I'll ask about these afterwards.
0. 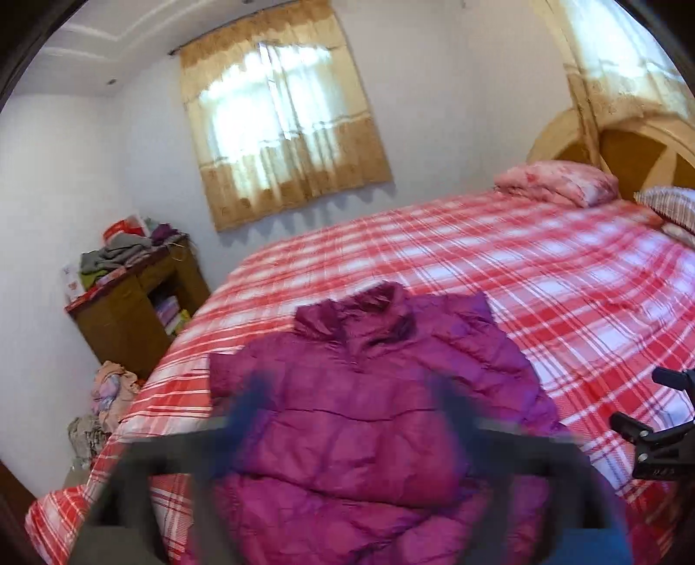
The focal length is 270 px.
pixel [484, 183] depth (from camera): 78.7 inches.
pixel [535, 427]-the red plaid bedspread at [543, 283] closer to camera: Pixel [535, 427].
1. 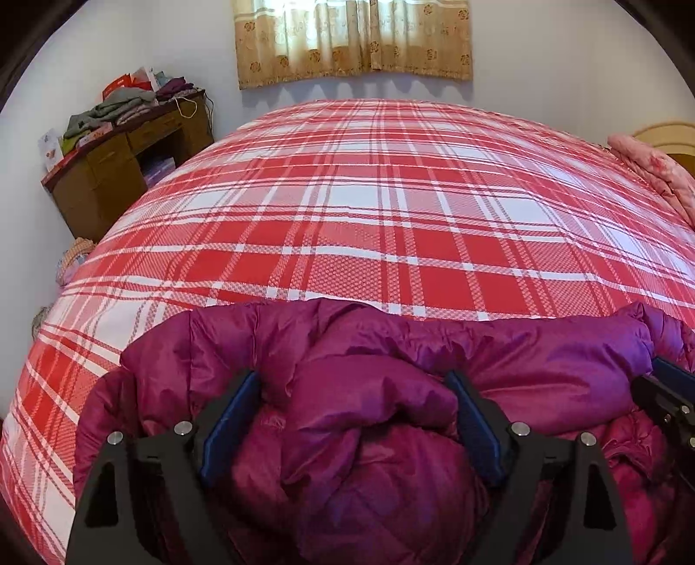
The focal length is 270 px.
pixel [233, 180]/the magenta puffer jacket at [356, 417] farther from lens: Pixel [233, 180].
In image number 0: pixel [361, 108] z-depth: 67.2 inches.
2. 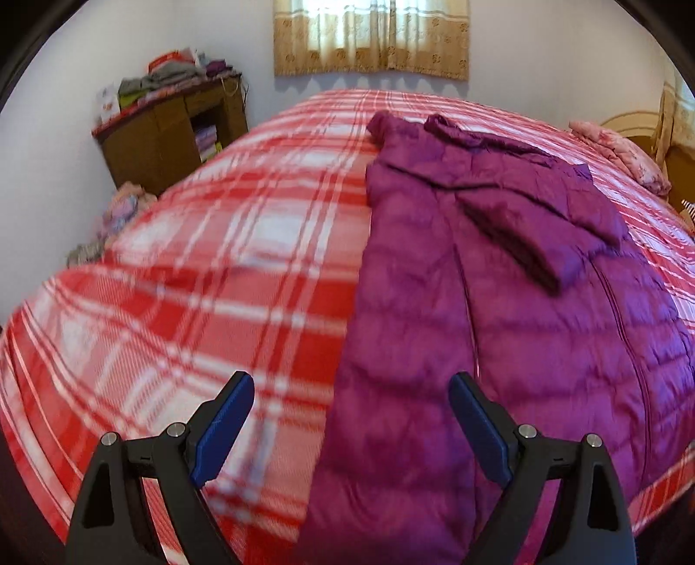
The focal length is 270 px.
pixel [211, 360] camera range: 5.9 inches.
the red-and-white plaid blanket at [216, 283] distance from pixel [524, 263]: 9.1 inches.
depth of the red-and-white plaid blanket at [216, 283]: 7.3 inches.
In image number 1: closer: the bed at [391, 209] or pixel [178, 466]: Pixel [178, 466].
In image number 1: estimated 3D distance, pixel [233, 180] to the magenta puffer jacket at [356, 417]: 12.0 inches.
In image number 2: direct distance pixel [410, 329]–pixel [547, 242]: 5.6 inches.
